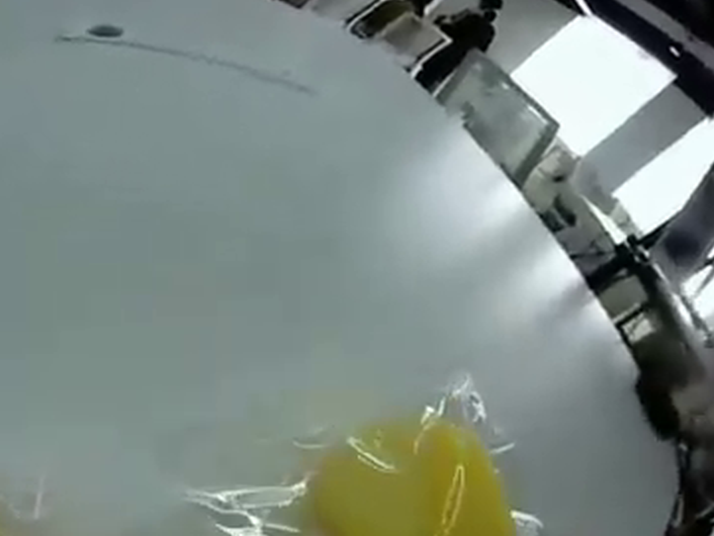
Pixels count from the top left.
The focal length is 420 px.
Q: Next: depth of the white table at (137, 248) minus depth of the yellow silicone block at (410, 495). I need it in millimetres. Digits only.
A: 69
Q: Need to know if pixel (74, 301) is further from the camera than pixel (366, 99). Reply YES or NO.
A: NO
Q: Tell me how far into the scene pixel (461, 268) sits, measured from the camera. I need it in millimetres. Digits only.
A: 339
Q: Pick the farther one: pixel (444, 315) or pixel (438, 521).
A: pixel (444, 315)
